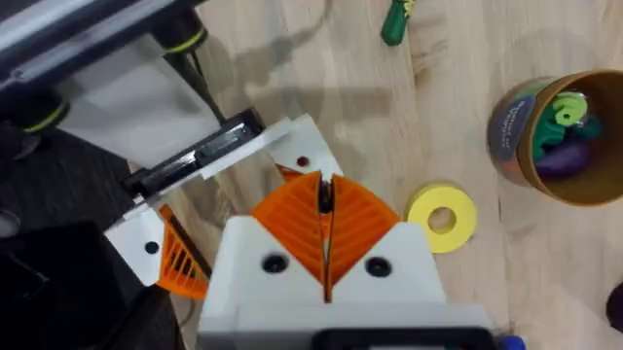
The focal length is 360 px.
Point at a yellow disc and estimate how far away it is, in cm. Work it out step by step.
Position in the image: (438, 195)
Opposite edges: (422, 188), (465, 242)
Size in the image = √((465 − 422)² + (242 − 188)²) = 69 px
Actual size ≈ 9.2 cm
Distance from the camera = focal length × actual size ÷ size in the image = 360 × 9.2 ÷ 69 = 48.0 cm
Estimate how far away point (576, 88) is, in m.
0.397
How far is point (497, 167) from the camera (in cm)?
45.5
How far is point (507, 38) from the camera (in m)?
0.423
